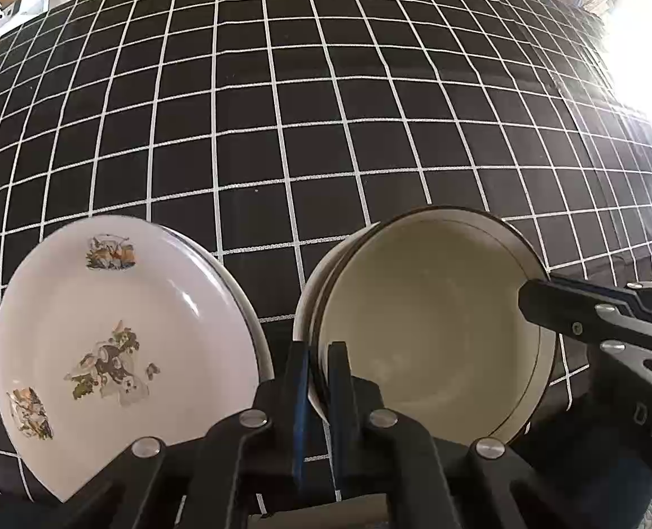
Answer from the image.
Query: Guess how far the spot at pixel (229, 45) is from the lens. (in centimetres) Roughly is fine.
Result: ~22 centimetres
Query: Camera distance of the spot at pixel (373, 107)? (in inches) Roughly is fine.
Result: ~9 inches
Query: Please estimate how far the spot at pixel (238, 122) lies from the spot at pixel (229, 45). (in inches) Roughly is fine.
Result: ~3 inches
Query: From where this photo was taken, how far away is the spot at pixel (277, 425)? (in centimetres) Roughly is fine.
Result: ~7 centimetres
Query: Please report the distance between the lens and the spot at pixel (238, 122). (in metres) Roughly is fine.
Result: ~0.20 metres
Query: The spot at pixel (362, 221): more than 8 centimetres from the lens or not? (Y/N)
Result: Y
